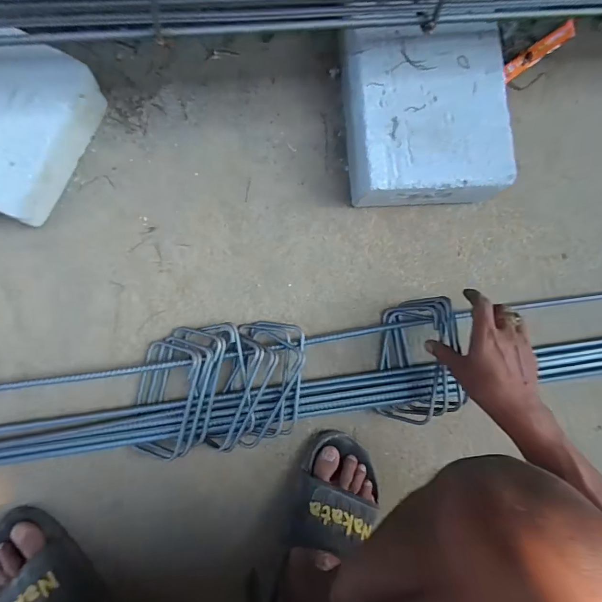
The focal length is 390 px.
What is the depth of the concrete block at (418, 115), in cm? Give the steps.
Edges: (439, 24), (439, 204)
Real size ≈ 24.5 cm
Size in the image = 204 − 24 = 180 px
Depth = focal length × real size / size in the image = 390 × 24.5 / 180 = 53.1 cm
